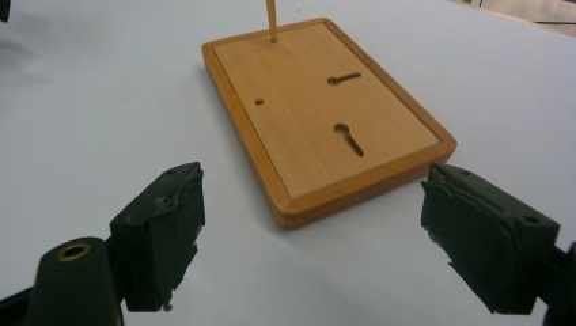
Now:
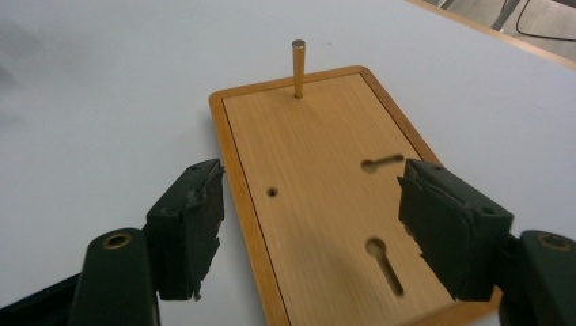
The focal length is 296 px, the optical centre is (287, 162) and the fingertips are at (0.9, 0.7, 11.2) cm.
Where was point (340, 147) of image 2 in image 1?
[310, 71]
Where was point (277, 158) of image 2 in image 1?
[261, 81]
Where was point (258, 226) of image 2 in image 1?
[250, 122]
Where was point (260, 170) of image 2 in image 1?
[248, 89]
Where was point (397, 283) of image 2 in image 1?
[359, 149]
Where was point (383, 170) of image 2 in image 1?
[345, 83]
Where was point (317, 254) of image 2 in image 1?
[298, 137]
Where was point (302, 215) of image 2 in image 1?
[283, 114]
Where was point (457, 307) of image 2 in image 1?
[408, 157]
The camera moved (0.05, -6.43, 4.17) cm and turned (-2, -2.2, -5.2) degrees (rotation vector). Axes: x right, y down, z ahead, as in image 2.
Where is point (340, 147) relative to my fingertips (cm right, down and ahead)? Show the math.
In image 1: (310, 71)
Lens distortion: small
Corrected for the turn = (310, 71) rotated by (2, 2.2, 5.2) degrees = (331, 62)
Disparity in y = 62 − 147 = -85 px
Pixels from centre = 62 − 162 = -100 px
Depth = (focal length × move down − pixels from centre × move ahead) / disparity = (296 × (-6.43) − (-100) × 4.17) / (-85) = (-1903.28 − (-417)) / (-85) = -1486.28 / (-85) = 17.5 cm
Right of the camera = (x − centre x) × depth / focal length = (340 − 287) × 17.5 / 296 = 3.1 cm
Down from the camera = (y − centre y) × depth / focal length = (147 − 162) × 17.5 / 296 = -0.9 cm
From the fingertips = (right, down, depth) − fingertips = (3.1, -0.9, 17.5) − (0.9, 0.7, 11.2) = (2.2, -1.6, 6.3) cm
Is that point where the fingertips would close? no
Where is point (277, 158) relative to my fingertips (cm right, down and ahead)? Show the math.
In image 1: (261, 81)
Lens distortion: small
Corrected for the turn = (261, 81) rotated by (2, 2.2, 5.2) degrees = (280, 68)
Disparity in y = 68 − 158 = -90 px
Pixels from centre = 68 − 162 = -94 px
Depth = (focal length × move down − pixels from centre × move ahead) / disparity = (296 × (-6.43) − (-94) × 4.17) / (-90) = (-1903.28 − (-391.98)) / (-90) = -1511.3 / (-90) = 16.8 cm
Right of the camera = (x − centre x) × depth / focal length = (277 − 287) × 16.8 / 296 = -0.6 cm
Down from the camera = (y − centre y) × depth / focal length = (158 − 162) × 16.8 / 296 = -0.2 cm
From the fingertips = (right, down, depth) − fingertips = (-0.6, -0.2, 16.8) − (0.9, 0.7, 11.2) = (-1.5, -0.9, 5.6) cm
Is that point where the fingertips would close? no
